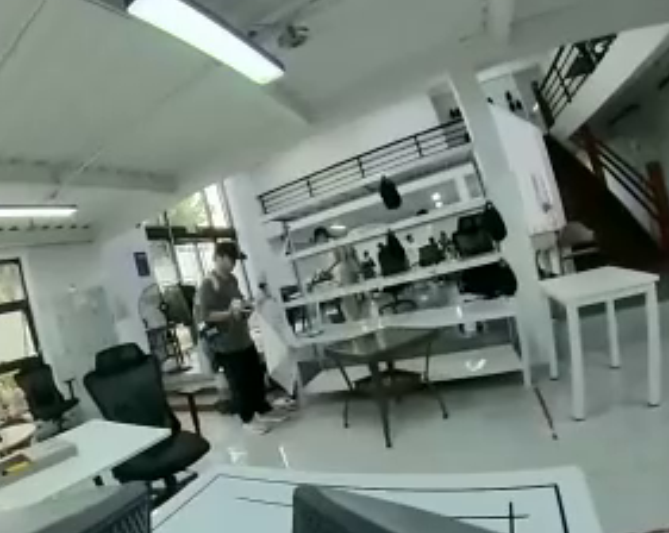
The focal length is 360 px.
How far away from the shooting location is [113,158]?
3.059 meters

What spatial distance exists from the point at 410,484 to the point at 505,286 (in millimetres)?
2378

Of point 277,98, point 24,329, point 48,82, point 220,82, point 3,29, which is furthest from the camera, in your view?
point 24,329

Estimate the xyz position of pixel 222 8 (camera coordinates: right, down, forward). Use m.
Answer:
(-0.564, -1.562, 1.891)

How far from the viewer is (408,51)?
309.4 centimetres

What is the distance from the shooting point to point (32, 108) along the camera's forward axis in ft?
6.076

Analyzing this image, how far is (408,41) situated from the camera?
9.626 ft

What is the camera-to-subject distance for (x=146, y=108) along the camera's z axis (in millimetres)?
2522

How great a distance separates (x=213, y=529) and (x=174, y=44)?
7.871 feet

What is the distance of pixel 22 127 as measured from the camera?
1.968m

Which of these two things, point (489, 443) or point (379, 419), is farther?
point (379, 419)

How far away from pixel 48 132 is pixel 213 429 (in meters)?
3.008

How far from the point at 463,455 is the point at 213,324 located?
199.5cm

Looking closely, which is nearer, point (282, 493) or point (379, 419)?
point (282, 493)

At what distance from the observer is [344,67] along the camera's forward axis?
10.092ft

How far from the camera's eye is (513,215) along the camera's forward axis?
3.031 metres

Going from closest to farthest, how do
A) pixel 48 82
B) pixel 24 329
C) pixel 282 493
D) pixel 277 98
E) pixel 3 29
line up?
pixel 282 493 → pixel 3 29 → pixel 48 82 → pixel 277 98 → pixel 24 329

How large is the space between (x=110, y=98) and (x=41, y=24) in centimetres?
88.3

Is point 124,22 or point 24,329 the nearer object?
point 124,22

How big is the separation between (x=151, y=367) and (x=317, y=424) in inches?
57.39

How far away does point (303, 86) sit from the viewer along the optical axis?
3.190 meters

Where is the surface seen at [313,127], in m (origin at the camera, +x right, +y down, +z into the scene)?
(-0.172, -1.383, 3.577)

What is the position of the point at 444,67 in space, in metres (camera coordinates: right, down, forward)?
(1.026, -1.750, 3.166)
